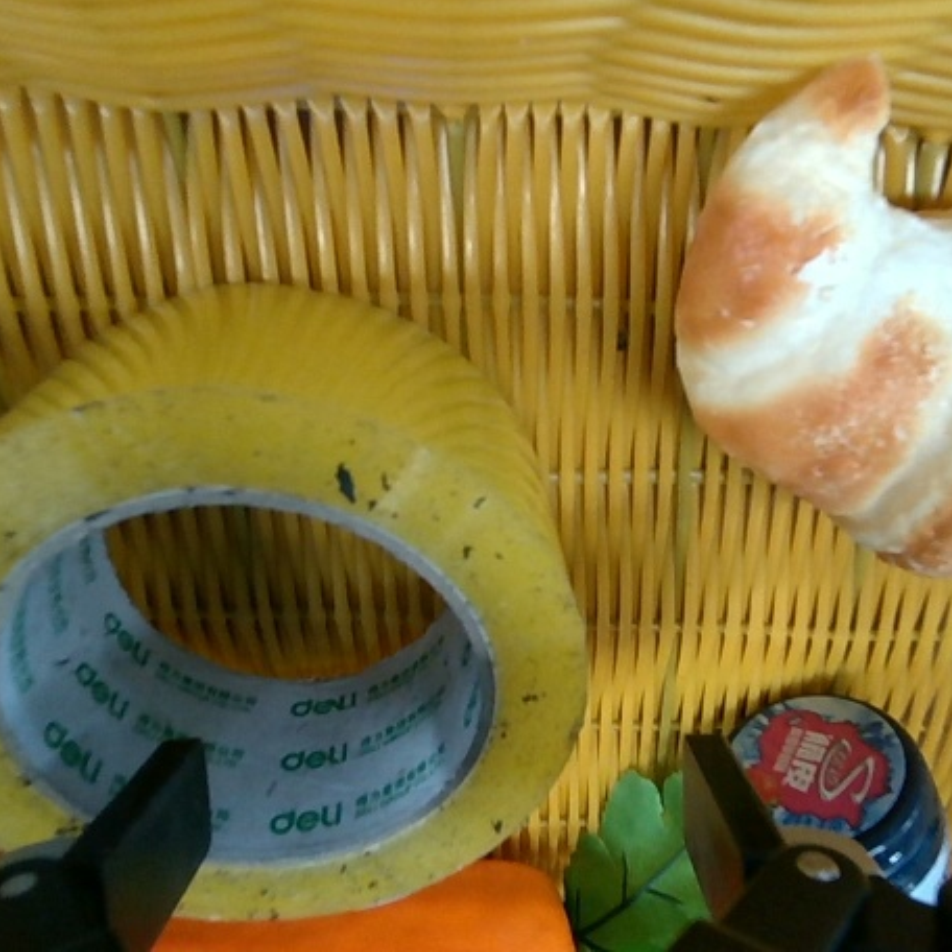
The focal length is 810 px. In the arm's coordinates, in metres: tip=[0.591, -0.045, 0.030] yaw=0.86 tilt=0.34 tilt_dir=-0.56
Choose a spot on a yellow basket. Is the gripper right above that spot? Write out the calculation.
Yellow basket: at (462, 138)
Going straight down, the gripper lands at: (448, 748)
Offset right in the picture: about 0.007 m
Offset up in the picture: about 0.113 m
Picture right, in the arm's axes = (cos(yaw), sin(yaw)) = (cos(0.86), sin(0.86)) = (0.652, 0.758)
Picture up, in the arm's axes = (-sin(yaw), cos(yaw)) = (-0.758, 0.652)
Move = offset right * picture right + offset up * picture up = 0.007 * (0.652, 0.758) + 0.113 * (-0.758, 0.652) = (-0.081, 0.079) m
Target = tip + move = (0.591, -0.045) + (-0.081, 0.079) = (0.510, 0.034) m
Length of the move = sqrt((-0.081)^2 + 0.079^2) = 0.113 m
Lined up (within 0.02 m)? 0.113 >= 0.02, so no
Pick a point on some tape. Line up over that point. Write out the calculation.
Tape: at (26, 685)
Going straight down, the gripper lands at: (448, 748)
Offset right in the picture: about -0.070 m
Offset up in the picture: about 0.031 m
Picture right, in the arm's axes = (cos(yaw), sin(yaw)) = (cos(0.86), sin(0.86)) = (0.652, 0.758)
Picture up, in the arm's axes = (-sin(yaw), cos(yaw)) = (-0.758, 0.652)
Move = offset right * picture right + offset up * picture up = -0.070 * (0.652, 0.758) + 0.031 * (-0.758, 0.652) = (-0.069, -0.033) m
Target = tip + move = (0.591, -0.045) + (-0.069, -0.033) = (0.522, -0.078) m
Length of the move = sqrt((-0.069)^2 + (-0.033)^2) = 0.076 m
Lined up before the move (within 0.02 m)? 0.076 >= 0.02, so no
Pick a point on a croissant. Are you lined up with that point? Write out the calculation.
Croissant: at (944, 378)
Going straight down, the gripper lands at: (448, 748)
Offset right in the picture: about 0.076 m
Offset up in the picture: about 0.082 m
Picture right, in the arm's axes = (cos(yaw), sin(yaw)) = (cos(0.86), sin(0.86)) = (0.652, 0.758)
Picture up, in the arm's axes = (-sin(yaw), cos(yaw)) = (-0.758, 0.652)
Move = offset right * picture right + offset up * picture up = 0.076 * (0.652, 0.758) + 0.082 * (-0.758, 0.652) = (-0.013, 0.111) m
Target = tip + move = (0.591, -0.045) + (-0.013, 0.111) = (0.578, 0.066) m
Length of the move = sqrt((-0.013)^2 + 0.111^2) = 0.112 m
Lined up (within 0.02 m)? 0.112 >= 0.02, so no
